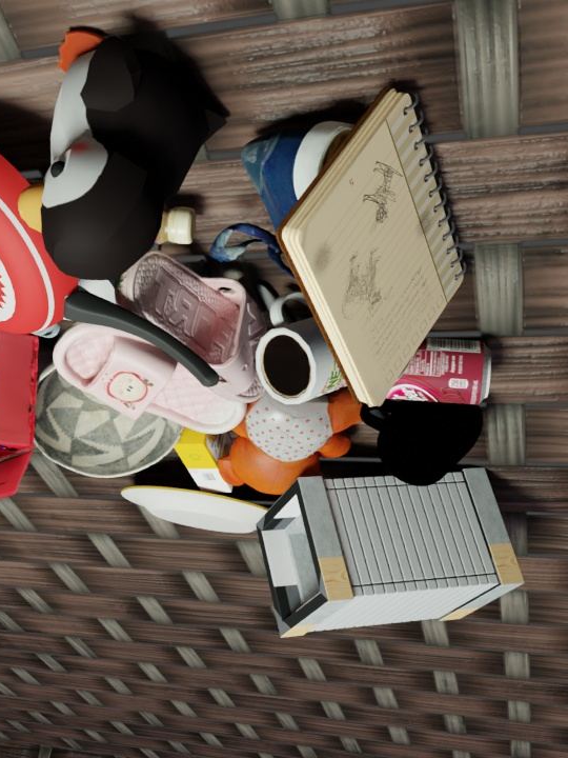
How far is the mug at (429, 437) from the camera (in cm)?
103.8
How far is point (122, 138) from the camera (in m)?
0.675
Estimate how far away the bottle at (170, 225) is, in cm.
88.1
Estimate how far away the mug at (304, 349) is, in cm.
94.4
